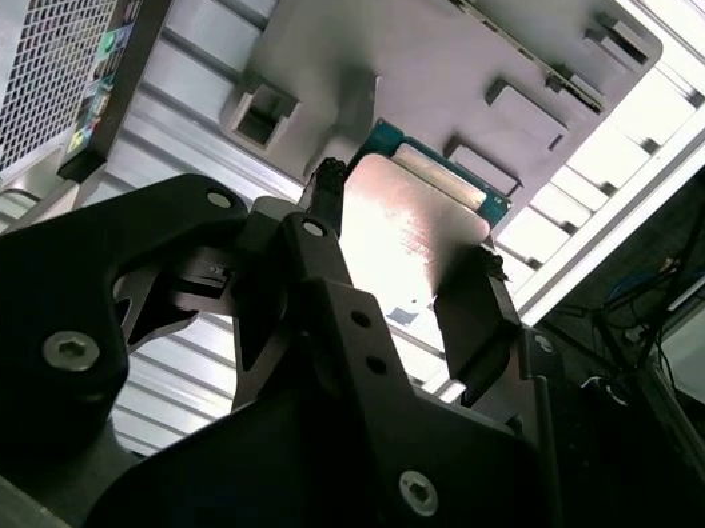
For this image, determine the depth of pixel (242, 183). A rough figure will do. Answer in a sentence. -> The estimated depth of pixel (242, 183) from the camera is 0.40m.
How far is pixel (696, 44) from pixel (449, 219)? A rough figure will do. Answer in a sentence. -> A string stretched from pixel (696, 44) to pixel (449, 219) would measure 0.30m.
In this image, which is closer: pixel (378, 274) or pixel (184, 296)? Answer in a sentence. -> Checking pixel (378, 274) against pixel (184, 296), the one with less depth is pixel (184, 296).
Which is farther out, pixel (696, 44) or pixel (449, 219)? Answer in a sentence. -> Given pixel (696, 44) and pixel (449, 219), the farther one from the lens is pixel (696, 44).
